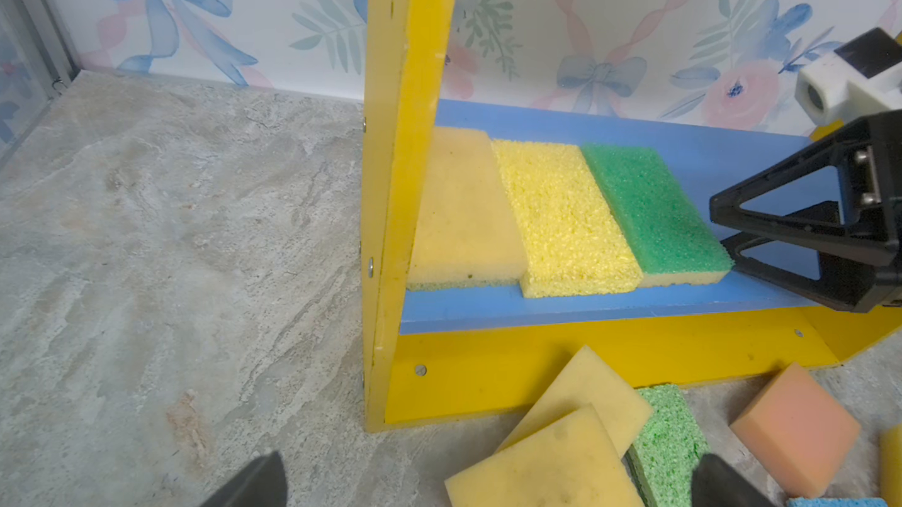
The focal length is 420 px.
Question: Looking at the image, is the pale yellow sponge seen at (578, 252) situated on the gripper's left or right?
Answer: Right

Question: Tell me how far the end effector's fingertips are from the light green sponge seen at (666, 451). In centimetres, please.
Answer: About 30.7 centimeters

Question: What vertical jog, in the gripper's own frame, puts the fingertips in line with the yellow block seen at (544, 496) (centimetres)?
Answer: Down 17.8 centimeters

Question: Report fingertip-to-orange sponge seen at (792, 428) range. In centimetres, please.
Answer: About 40.0 centimeters

